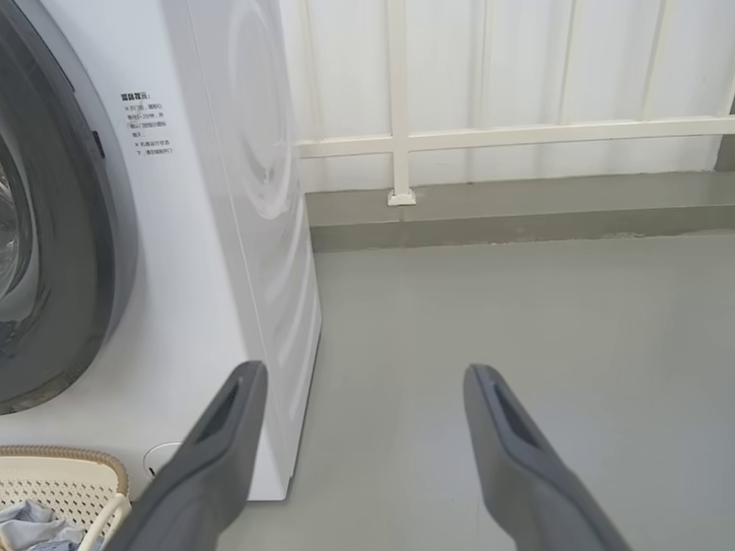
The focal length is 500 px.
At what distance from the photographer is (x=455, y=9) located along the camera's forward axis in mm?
1110

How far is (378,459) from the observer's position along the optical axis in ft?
2.182

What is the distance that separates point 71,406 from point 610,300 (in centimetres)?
89.2

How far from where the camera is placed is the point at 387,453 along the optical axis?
0.674 m

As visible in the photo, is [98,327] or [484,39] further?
[484,39]

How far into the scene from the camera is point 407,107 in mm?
1168

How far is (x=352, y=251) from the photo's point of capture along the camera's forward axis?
1.227m

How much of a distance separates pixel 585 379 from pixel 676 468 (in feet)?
0.598

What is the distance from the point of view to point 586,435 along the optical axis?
67.6 centimetres

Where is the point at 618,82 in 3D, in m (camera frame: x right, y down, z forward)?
(0.568, -0.437, 1.169)

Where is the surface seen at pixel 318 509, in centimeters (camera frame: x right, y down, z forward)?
(-6.0, 28.6, 60.1)

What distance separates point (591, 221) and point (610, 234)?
0.194 ft

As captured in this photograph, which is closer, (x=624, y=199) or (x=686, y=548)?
(x=686, y=548)

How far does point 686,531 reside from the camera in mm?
543

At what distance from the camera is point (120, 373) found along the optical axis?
493 millimetres

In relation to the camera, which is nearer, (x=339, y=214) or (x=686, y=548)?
(x=686, y=548)

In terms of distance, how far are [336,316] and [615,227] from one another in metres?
0.676

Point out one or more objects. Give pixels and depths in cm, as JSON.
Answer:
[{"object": "washing machine", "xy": [208, 234], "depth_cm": 41.5}]
